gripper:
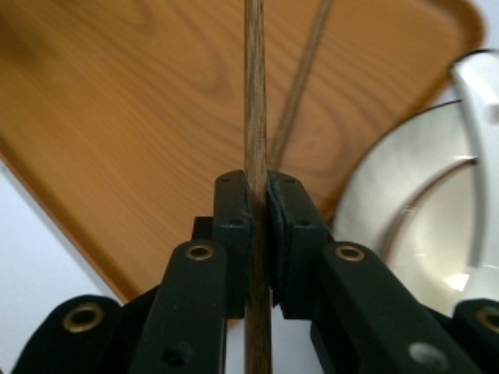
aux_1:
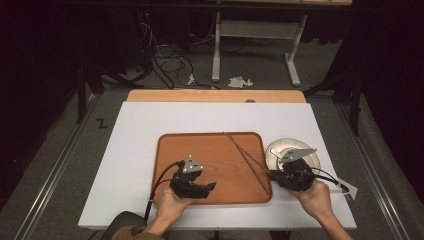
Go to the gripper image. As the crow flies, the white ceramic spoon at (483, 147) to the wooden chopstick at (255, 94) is 2.8 inches.
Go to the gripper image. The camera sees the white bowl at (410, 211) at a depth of 4.2 inches.
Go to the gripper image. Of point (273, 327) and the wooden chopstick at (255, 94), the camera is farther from point (273, 327).
